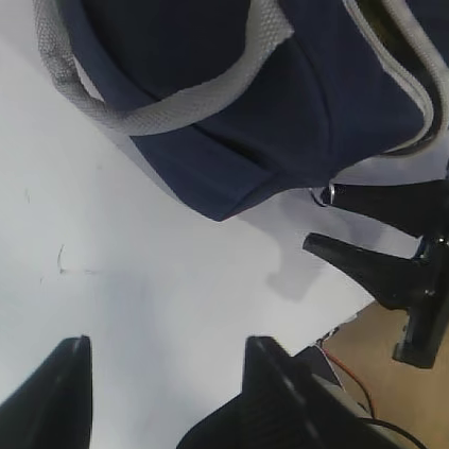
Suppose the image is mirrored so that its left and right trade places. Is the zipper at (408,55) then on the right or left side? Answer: left
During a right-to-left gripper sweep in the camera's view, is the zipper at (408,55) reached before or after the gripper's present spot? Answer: before
